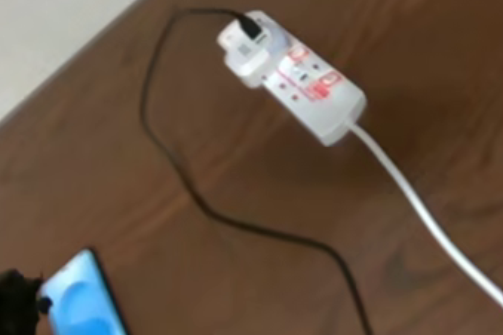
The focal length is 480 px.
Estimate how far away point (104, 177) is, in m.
0.592
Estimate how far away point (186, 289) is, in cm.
48.0
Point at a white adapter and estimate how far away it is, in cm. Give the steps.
Pixel: (272, 61)
Opposite edges: (274, 95), (309, 49)
Apparent size = √((309 - 274)² + (95 - 49)²) = 58 px
True size ≈ 6.4 cm
Depth = focal length × true size / apparent size = 480 × 6.4 / 58 = 53.0 cm
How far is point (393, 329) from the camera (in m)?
0.388
